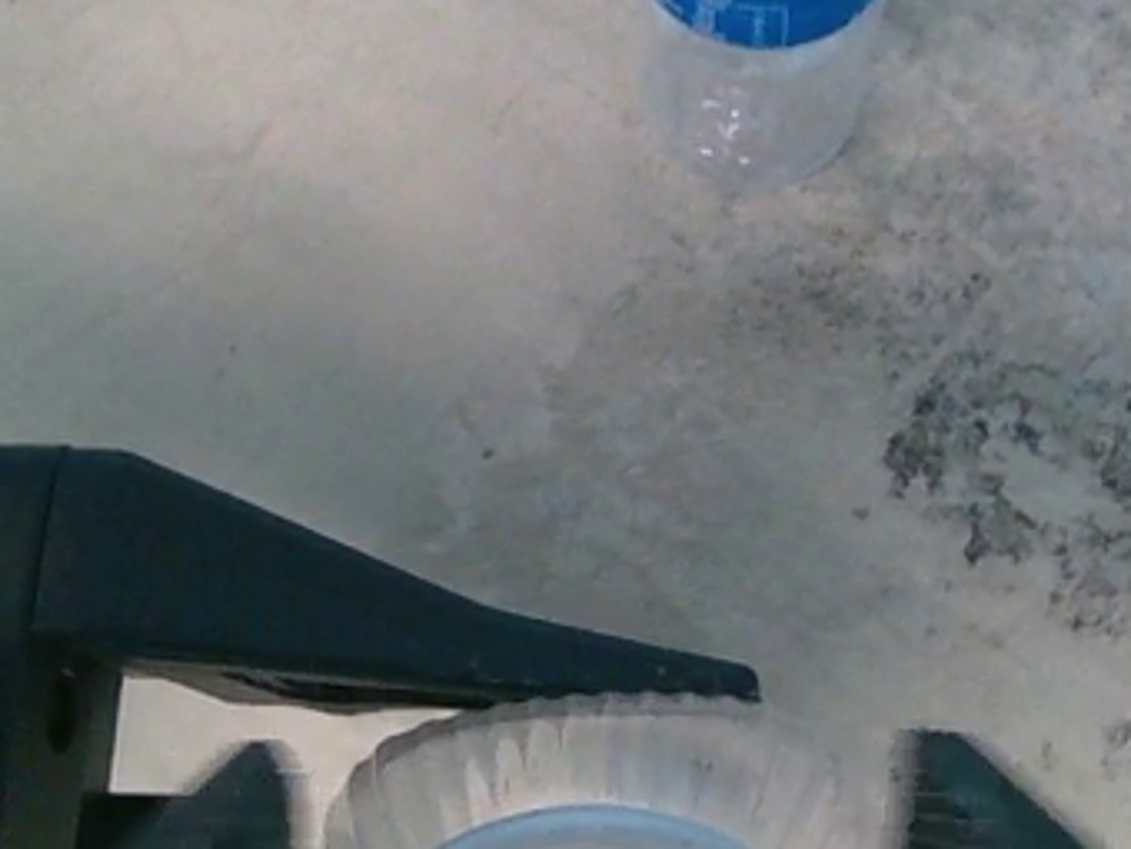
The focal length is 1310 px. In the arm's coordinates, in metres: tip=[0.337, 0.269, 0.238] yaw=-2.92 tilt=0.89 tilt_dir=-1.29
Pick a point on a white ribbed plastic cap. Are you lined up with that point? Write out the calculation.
White ribbed plastic cap: pixel (617, 744)
Spot straight below the gripper: (616, 822)
Offset right in the image: about -0.001 m
Offset up in the image: about 0.008 m
Image right, in the arm's axes = (cos(yaw), sin(yaw)) = (cos(-2.92), sin(-2.92)) = (-0.976, -0.220)
Image up, in the arm's axes = (-sin(yaw), cos(yaw)) = (0.220, -0.976)
Move = offset right * image right + offset up * image up = -0.001 * (-0.976, -0.220) + 0.008 * (0.220, -0.976) = (0.003, -0.008) m
Target = tip + move = (0.337, 0.269) + (0.003, -0.008) = (0.340, 0.261) m
Distance to move = sqrt(0.003^2 + (-0.008)^2) = 0.009 m
Lined up (within 0.02 m)? 0.009 < 0.02, so yes
